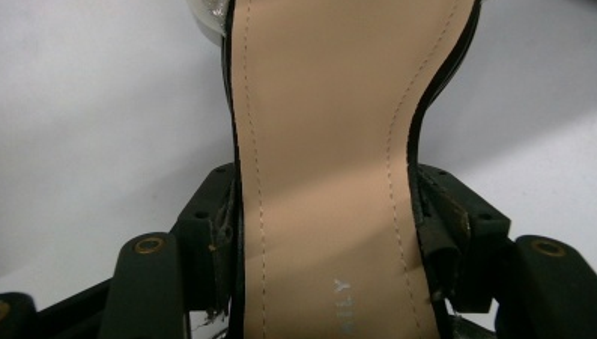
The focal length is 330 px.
Prompt: distance point column 557, row 137 and point column 375, row 291
(in inches) Round it.
Response: 4

Prompt: Tell me which of point column 72, row 247 and point column 266, row 15 is more distant from the lens.
Response: point column 72, row 247

Prompt: How far into the scene is point column 587, row 8, counting from the camera? (in inches) Round it.
Response: 5

Prompt: Checking: how far is point column 557, row 137 from my camera right now? (in inches) Round it.
Response: 5

Prompt: Guess how far point column 438, row 240 is from the lens. (in inches) Round it.
Response: 3

Prompt: At what distance from the camera does point column 375, row 291 appear? (in inches) Round it.
Response: 3

Prompt: Taking 3 inches as the threshold, is point column 226, row 104 beyond it from the camera? True or false?
Response: True.

Prompt: If you stretched a string from point column 587, row 8 straight to point column 72, row 247, how long would it be? (in inches) Round it.
Response: 9

